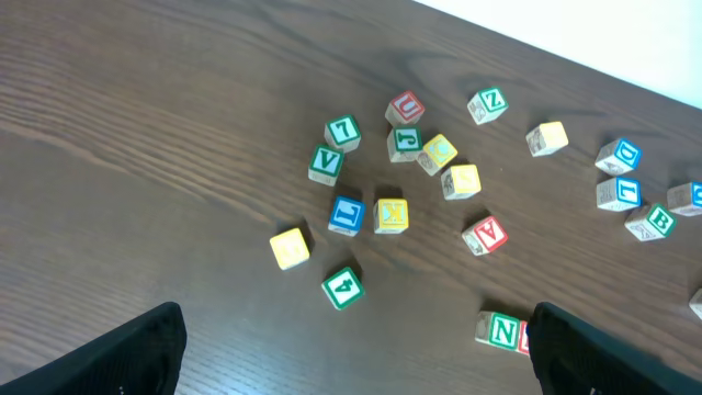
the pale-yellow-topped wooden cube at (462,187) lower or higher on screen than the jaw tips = Higher
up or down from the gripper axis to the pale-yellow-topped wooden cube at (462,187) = Down
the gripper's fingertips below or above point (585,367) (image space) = Above
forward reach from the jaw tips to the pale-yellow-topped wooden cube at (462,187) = 27.7 cm
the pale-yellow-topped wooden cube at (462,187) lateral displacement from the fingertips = Right 11.6 cm
